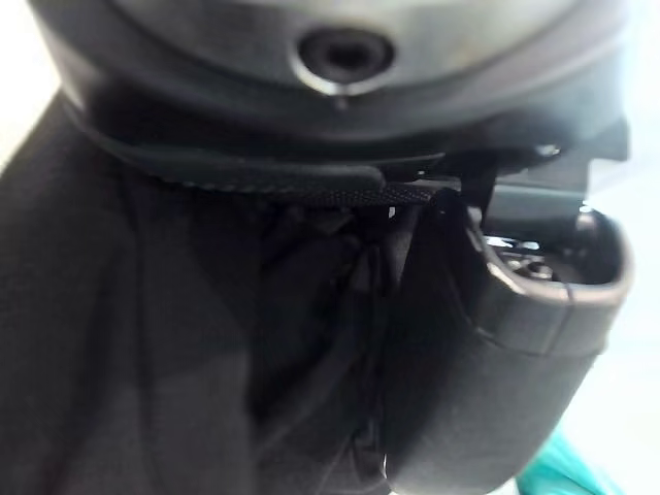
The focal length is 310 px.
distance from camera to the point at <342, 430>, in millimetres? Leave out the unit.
82
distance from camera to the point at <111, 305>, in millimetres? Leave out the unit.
64
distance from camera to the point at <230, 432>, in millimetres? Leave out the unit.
69
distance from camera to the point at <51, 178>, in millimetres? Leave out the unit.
59
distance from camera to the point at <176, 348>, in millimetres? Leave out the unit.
67
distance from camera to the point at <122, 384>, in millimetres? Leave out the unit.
63
